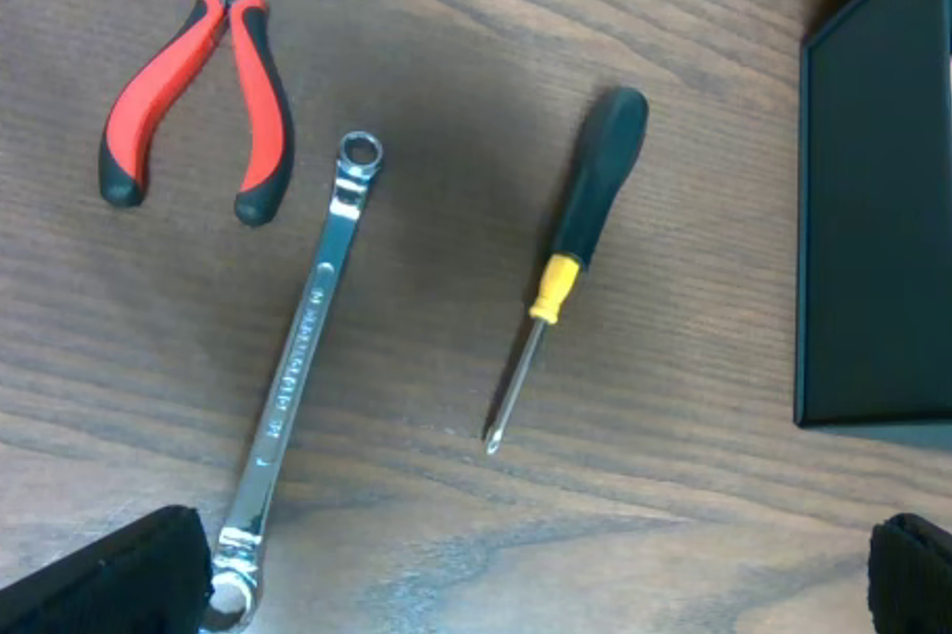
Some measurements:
Need to align with the silver wrench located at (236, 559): what's my horizontal and vertical correction in mm? Format: JSON Positive means left and up. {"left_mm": 91, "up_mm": -85}
the move, not forward, that aims the claw at the pliers in mm? Format: JSON Use signs: + is left and up. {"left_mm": 126, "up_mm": 40}
In the end effector's frame, what's the up/down move from the current aim to the screwdriver in mm? Format: JSON Positive means up. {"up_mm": 20}
Relative to my fingertips, how far to the side is the screwdriver in mm? Format: JSON Use signs: + is left. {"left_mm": -27}
How much further along its pointing direction must the tool tip go to reach the level of the screwdriver in mm? Format: JSON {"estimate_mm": 190}
